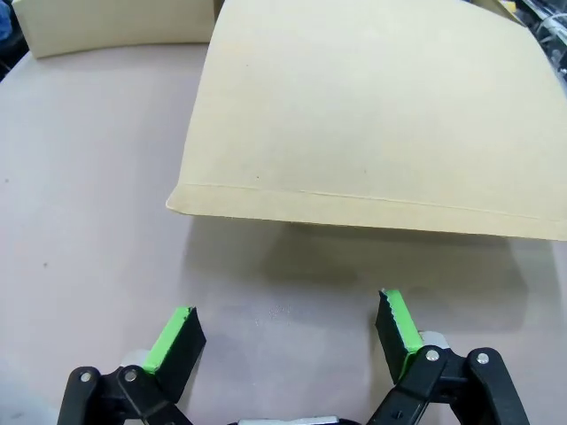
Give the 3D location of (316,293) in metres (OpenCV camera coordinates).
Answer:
(0.017, 0.038, 0.156)

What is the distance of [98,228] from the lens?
165mm

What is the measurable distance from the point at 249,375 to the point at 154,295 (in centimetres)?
6.1

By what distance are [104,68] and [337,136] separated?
0.234 meters

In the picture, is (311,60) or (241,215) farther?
(311,60)

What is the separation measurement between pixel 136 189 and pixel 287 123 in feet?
0.343

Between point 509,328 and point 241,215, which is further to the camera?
point 509,328

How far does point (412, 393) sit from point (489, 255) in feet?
0.444

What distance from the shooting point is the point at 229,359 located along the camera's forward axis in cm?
13.7

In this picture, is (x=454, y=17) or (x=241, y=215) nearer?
(x=241, y=215)

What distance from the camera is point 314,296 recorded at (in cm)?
15.5

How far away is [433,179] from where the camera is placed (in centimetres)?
12.4

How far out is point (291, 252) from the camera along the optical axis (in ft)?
0.543

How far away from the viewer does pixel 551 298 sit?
15.6cm

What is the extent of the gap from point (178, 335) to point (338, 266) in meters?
0.088

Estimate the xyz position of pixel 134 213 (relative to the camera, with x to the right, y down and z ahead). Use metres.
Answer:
(-0.086, -0.002, 0.171)

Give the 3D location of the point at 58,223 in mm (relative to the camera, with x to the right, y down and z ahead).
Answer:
(-138, 4, 164)

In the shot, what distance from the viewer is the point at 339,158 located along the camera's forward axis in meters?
0.126

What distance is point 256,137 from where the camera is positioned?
5.08 inches

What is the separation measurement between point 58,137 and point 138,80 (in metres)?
0.080

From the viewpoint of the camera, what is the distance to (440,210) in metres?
0.119
